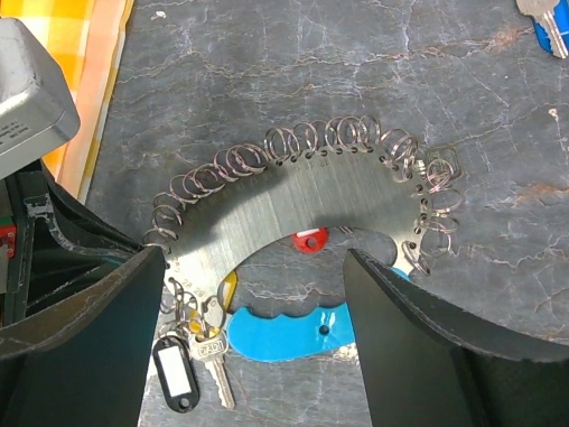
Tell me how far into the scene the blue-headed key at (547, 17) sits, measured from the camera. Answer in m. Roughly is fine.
I'd say 0.28 meters.
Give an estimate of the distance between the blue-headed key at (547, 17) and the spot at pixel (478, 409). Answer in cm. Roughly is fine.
It's about 30 centimeters.
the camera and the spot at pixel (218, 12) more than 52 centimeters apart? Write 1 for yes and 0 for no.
0
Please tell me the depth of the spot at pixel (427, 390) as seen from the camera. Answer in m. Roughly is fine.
Looks like 0.08 meters.
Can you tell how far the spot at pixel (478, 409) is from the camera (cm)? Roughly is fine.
6 centimeters or so.
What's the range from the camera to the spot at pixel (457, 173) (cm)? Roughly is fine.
Its depth is about 28 centimeters.
